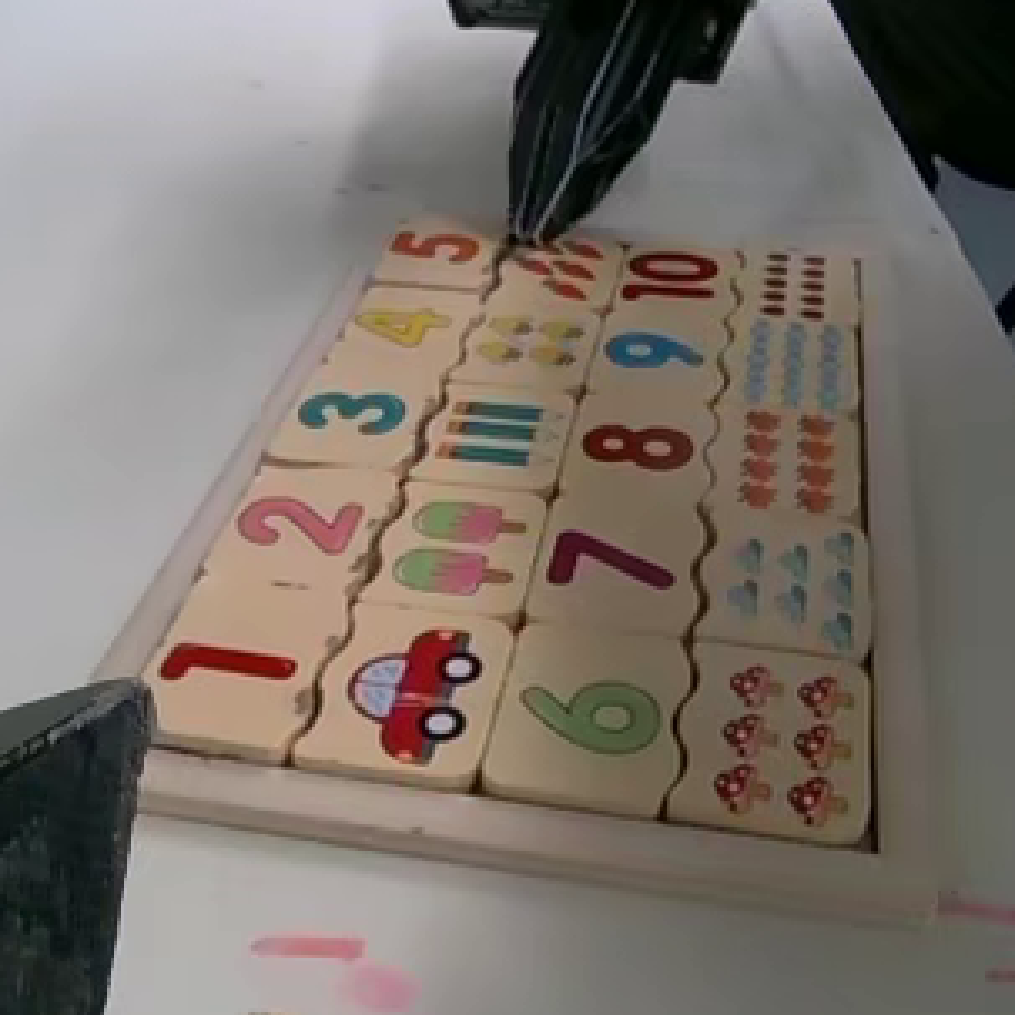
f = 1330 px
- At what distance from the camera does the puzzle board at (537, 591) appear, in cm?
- Somewhere near 22.3 centimeters.
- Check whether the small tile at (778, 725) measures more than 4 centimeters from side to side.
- no
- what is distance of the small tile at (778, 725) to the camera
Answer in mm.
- Looks like 200 millimeters.
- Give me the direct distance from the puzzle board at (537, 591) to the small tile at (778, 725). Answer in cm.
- 4.7 centimeters
